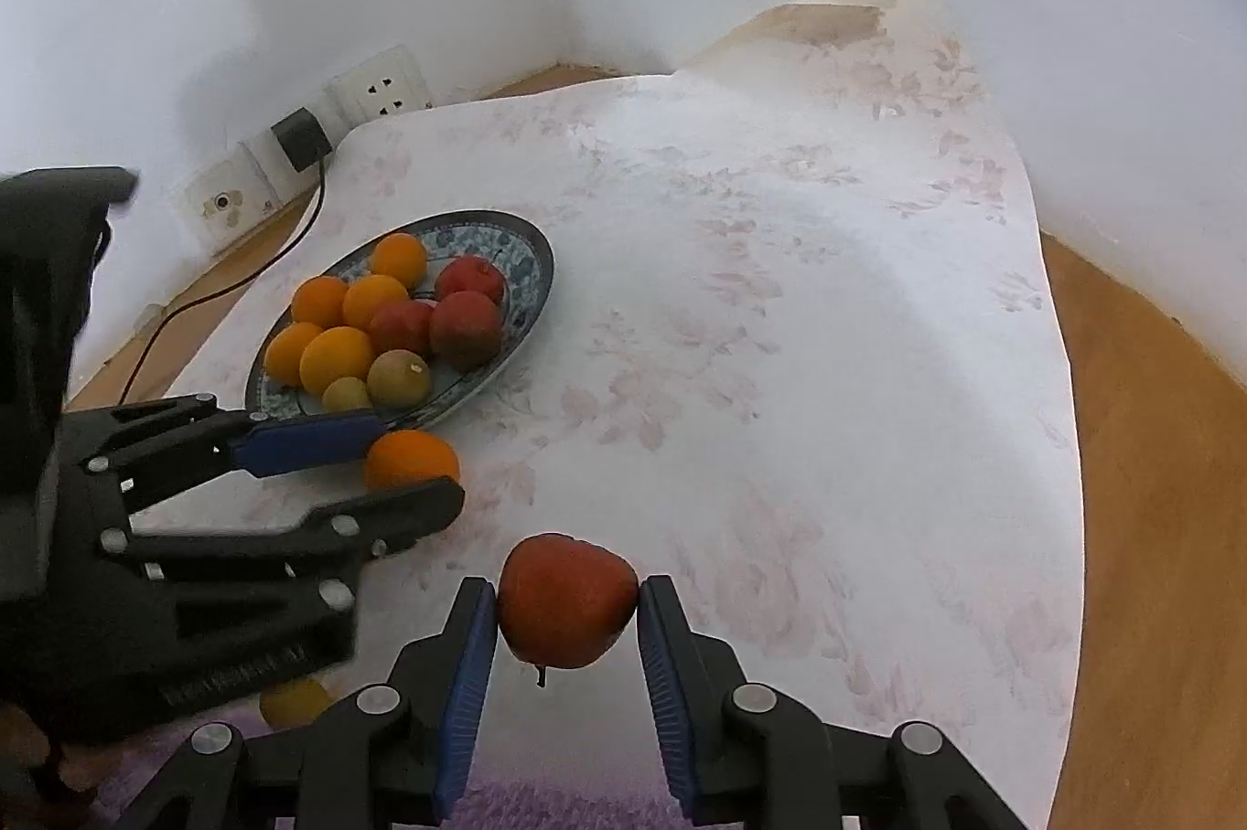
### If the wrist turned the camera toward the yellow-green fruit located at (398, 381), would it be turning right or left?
left

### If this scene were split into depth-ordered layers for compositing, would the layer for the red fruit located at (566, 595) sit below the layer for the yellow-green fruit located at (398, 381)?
no

